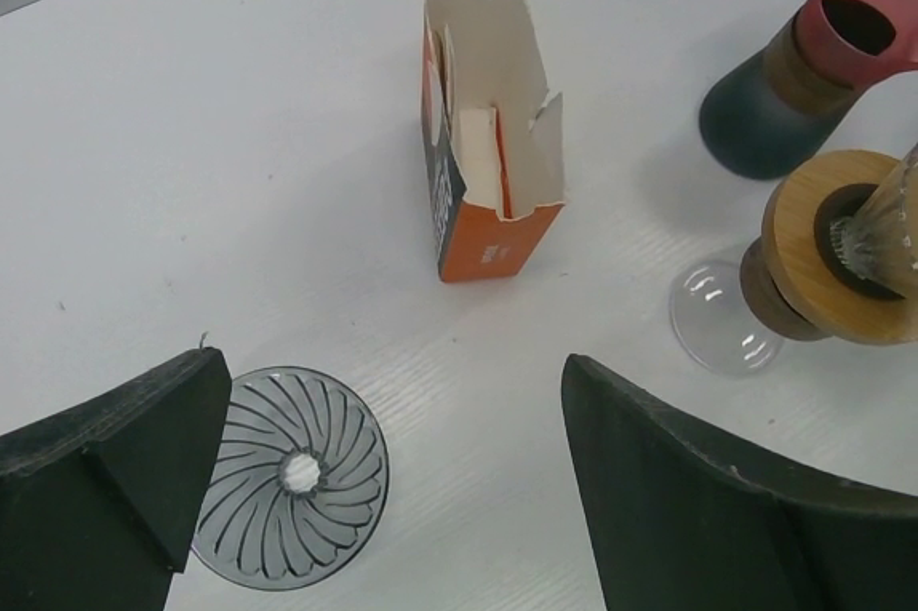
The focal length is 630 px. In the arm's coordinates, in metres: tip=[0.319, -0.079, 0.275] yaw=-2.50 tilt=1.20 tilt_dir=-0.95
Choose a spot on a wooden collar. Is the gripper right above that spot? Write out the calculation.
Wooden collar: pixel (830, 251)
Going straight down, the gripper lands at: (390, 441)
Error right in the image ~ 0.209 m
Error up in the image ~ 0.081 m
Image right, in the arm's axes = (cos(yaw), sin(yaw)) = (cos(-2.50), sin(-2.50)) = (-0.801, -0.598)
Image up, in the arm's axes = (-sin(yaw), cos(yaw)) = (0.598, -0.801)
Move = error right * image right + error up * image up = 0.209 * (-0.801, -0.598) + 0.081 * (0.598, -0.801) = (-0.119, -0.190) m
Target = tip + move = (0.319, -0.079) + (-0.119, -0.190) = (0.200, -0.269) m
Length of the move = sqrt((-0.119)**2 + (-0.190)**2) = 0.224 m
Lined up (within 0.02 m)? 0.224 >= 0.02, so no
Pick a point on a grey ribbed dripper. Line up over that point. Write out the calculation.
Grey ribbed dripper: pixel (287, 475)
Going straight down, the gripper lands at: (390, 441)
Error right in the image ~ -0.063 m
Error up in the image ~ -0.023 m
Image right, in the arm's axes = (cos(yaw), sin(yaw)) = (cos(-2.50), sin(-2.50)) = (-0.801, -0.598)
Image up, in the arm's axes = (-sin(yaw), cos(yaw)) = (0.598, -0.801)
Move = error right * image right + error up * image up = -0.063 * (-0.801, -0.598) + (-0.023) * (0.598, -0.801) = (0.037, 0.056) m
Target = tip + move = (0.319, -0.079) + (0.037, 0.056) = (0.356, -0.023) m
Length of the move = sqrt(0.037**2 + 0.056**2) = 0.067 m
Lined up to begin with (within 0.02 m)? 0.067 >= 0.02, so no
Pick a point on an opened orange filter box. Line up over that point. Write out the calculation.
Opened orange filter box: pixel (486, 143)
Going straight down, the gripper lands at: (390, 441)
Error right in the image ~ 0.066 m
Error up in the image ~ 0.212 m
Image right, in the arm's axes = (cos(yaw), sin(yaw)) = (cos(-2.50), sin(-2.50)) = (-0.801, -0.598)
Image up, in the arm's axes = (-sin(yaw), cos(yaw)) = (0.598, -0.801)
Move = error right * image right + error up * image up = 0.066 * (-0.801, -0.598) + 0.212 * (0.598, -0.801) = (0.074, -0.209) m
Target = tip + move = (0.319, -0.079) + (0.074, -0.209) = (0.393, -0.288) m
Length of the move = sqrt(0.074**2 + (-0.209)**2) = 0.222 m
Lined up to begin with (within 0.02 m)? 0.222 >= 0.02, so no
